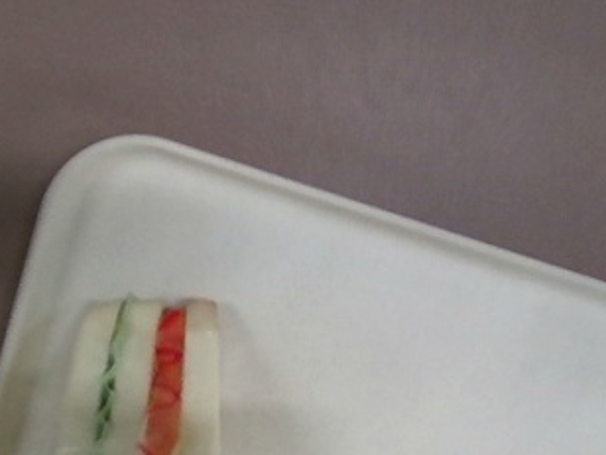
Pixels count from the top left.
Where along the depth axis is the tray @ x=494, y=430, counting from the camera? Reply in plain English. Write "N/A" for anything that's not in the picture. The distance between the lens and the tray @ x=494, y=430 is 29.4 cm.
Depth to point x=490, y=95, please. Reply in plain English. The estimated depth of point x=490, y=95 from the camera is 28.2 cm.
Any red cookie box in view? no
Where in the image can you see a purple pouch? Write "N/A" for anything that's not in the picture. N/A
